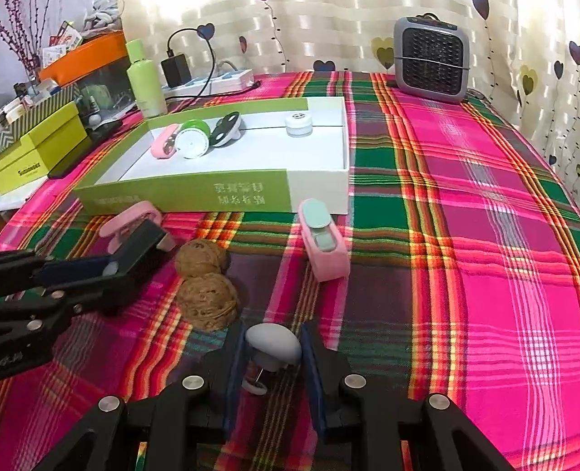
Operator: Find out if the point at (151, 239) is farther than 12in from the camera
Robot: no
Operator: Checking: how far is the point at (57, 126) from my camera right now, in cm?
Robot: 37.0cm
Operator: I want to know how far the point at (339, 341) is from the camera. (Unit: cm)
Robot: 12.4cm
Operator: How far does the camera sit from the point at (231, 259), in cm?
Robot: 16.7cm
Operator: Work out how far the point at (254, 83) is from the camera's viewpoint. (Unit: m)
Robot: 0.447m
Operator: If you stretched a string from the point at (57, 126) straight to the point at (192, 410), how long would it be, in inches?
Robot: 23.0in
